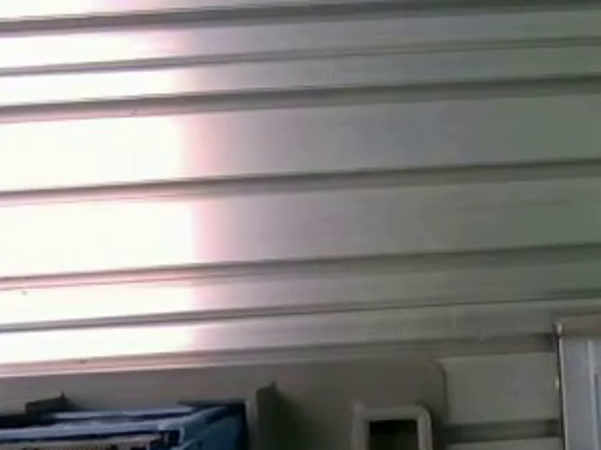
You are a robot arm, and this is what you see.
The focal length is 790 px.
the point at <36, 46> distance to camera:
39.0 centimeters
camera-to-point at <367, 287> distance:
36.1 centimeters
dist the point at <542, 164> to the point at <68, 58>:
22.5 centimeters
